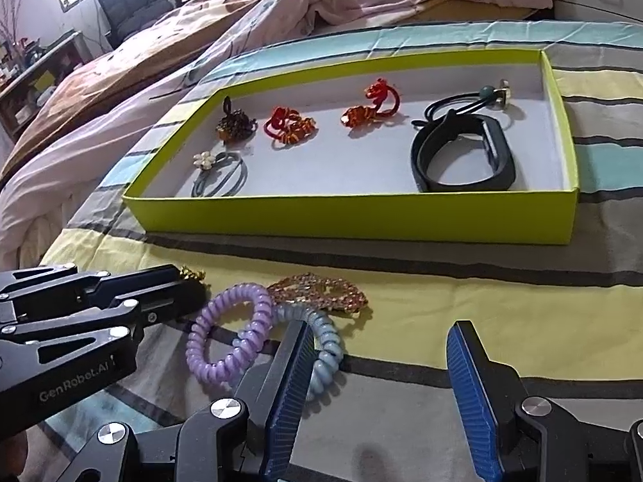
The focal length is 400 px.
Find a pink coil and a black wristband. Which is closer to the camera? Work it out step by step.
Pink coil: at (243, 354), depth ~ 15.7 cm
Black wristband: at (442, 131), depth ~ 22.5 cm
Comparison: 15.7 < 22.5
Answer: pink coil
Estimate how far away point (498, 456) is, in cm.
6.8
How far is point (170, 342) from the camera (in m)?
0.185
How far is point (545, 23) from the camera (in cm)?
33.5
